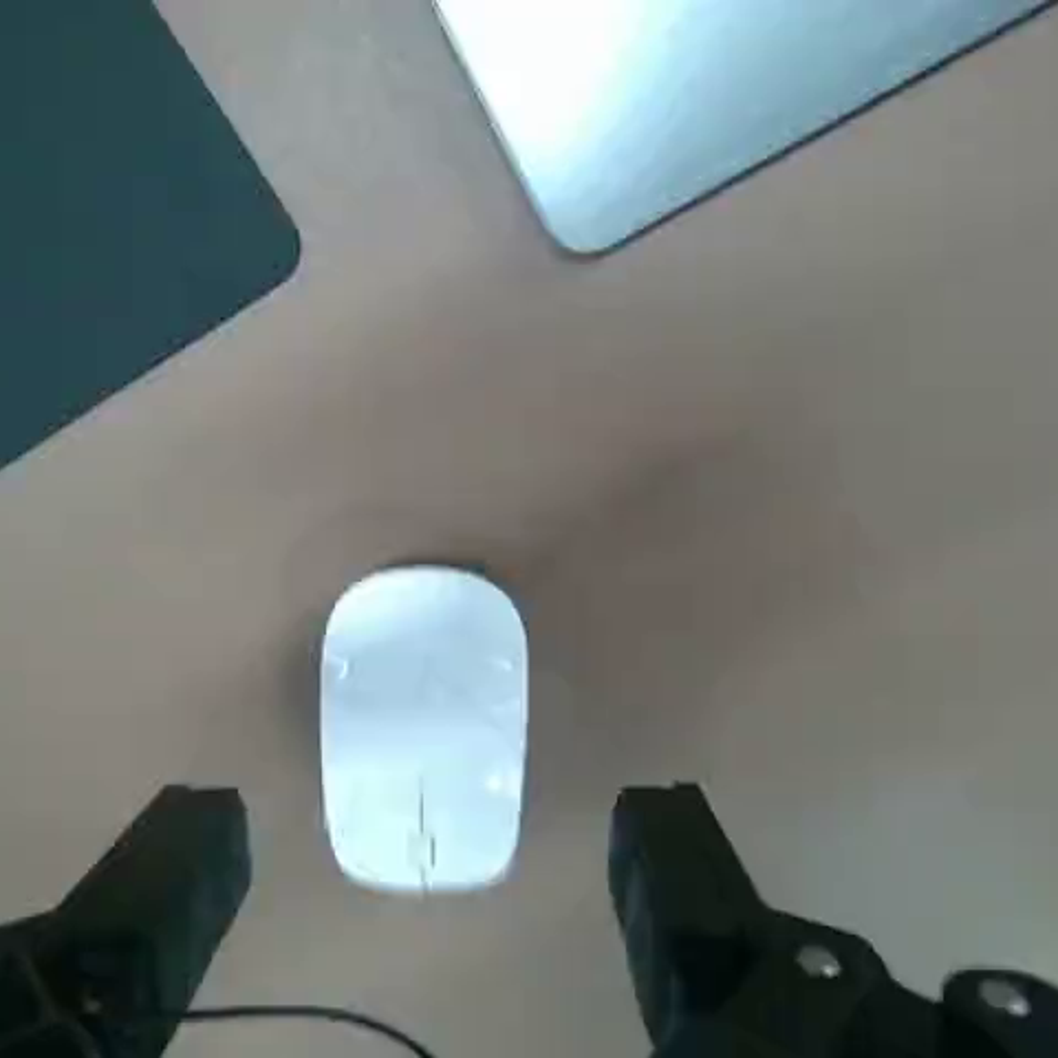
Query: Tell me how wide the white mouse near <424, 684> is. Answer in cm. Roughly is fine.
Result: 6 cm
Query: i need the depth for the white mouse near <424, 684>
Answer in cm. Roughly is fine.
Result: 24 cm
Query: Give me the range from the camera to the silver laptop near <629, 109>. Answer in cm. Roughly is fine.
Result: 19 cm
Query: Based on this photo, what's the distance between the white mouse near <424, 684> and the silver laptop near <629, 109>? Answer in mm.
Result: 154 mm
